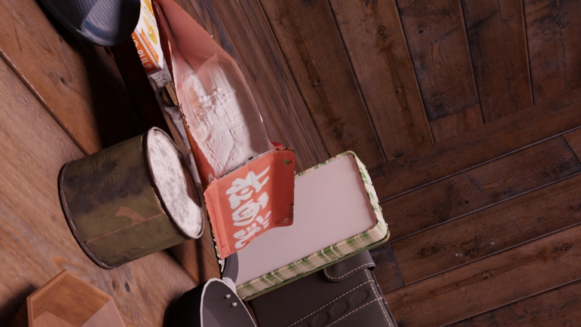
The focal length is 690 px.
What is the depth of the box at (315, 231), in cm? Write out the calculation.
Edges: (234, 281), (383, 217)
Actual span ≈ 19.3 cm
Apparent span = √((383 − 234)² + (281 − 217)²) = 162 px
Depth = focal length × actual span ÷ apparent span = 690 × 19.3 ÷ 162 = 82.2 cm
